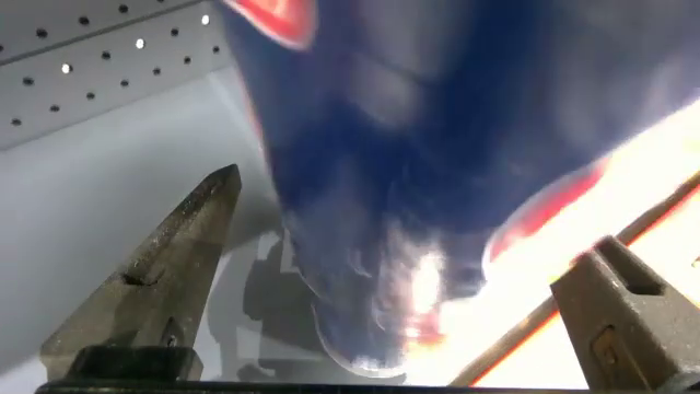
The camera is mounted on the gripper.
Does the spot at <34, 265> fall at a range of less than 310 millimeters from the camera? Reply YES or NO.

YES

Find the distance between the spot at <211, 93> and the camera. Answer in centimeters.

28.8 centimeters

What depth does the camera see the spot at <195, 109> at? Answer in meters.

0.282 meters

